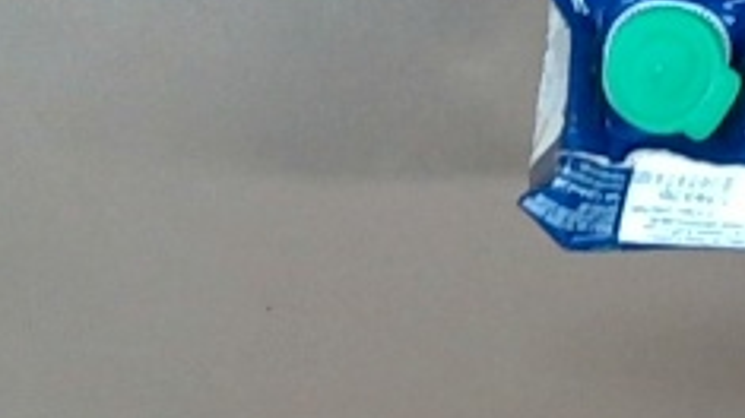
Edge to edge, the green cap at 670,83 spans three centimetres.
